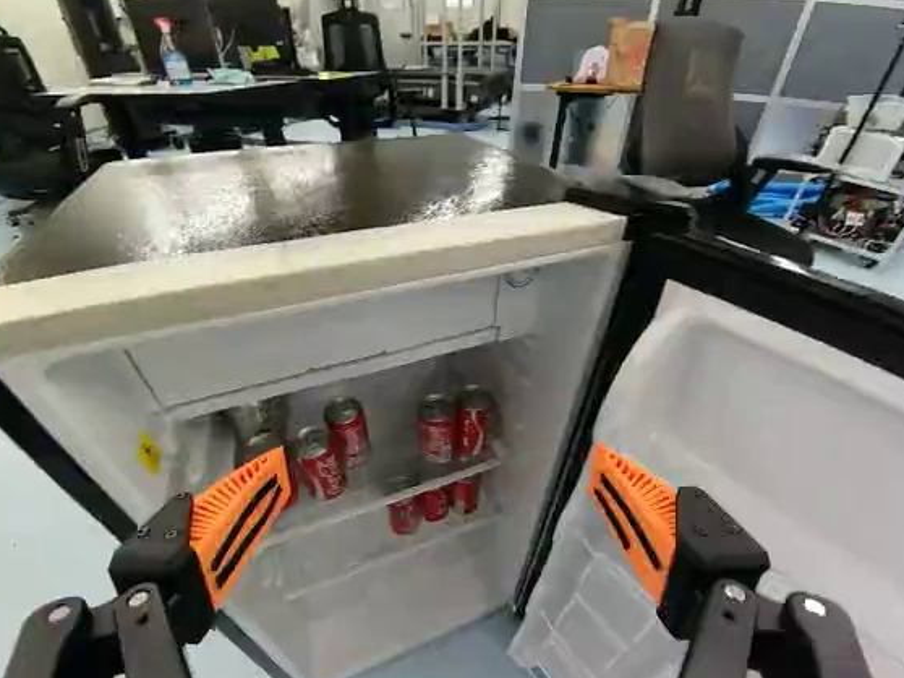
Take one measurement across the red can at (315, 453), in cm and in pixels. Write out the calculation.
True span ~ 10.6 cm
Endpoints: (304, 428), (334, 496)
Apparent span = sqrt((334 - 304)**2 + (496 - 428)**2) = 74 px
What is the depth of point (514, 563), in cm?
72.3
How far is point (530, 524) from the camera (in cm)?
61.7
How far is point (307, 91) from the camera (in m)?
1.696
